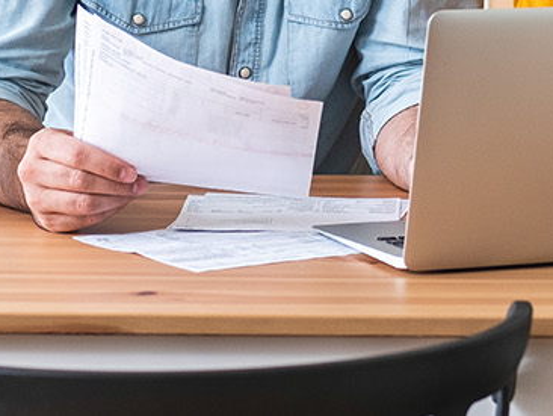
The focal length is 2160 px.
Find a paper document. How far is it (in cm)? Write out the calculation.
Pixel: (219, 248)
Edge pixels: (76, 238), (357, 251)
Apparent span = sqrt((357 - 76)**2 + (251 - 238)**2) = 281 px
True span ~ 21.6 cm
Distance from the camera = focal length * true span / apparent span = 2160 * 21.6 / 281 = 166.0 cm
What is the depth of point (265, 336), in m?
1.455
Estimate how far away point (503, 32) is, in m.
1.482
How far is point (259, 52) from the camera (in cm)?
226.8
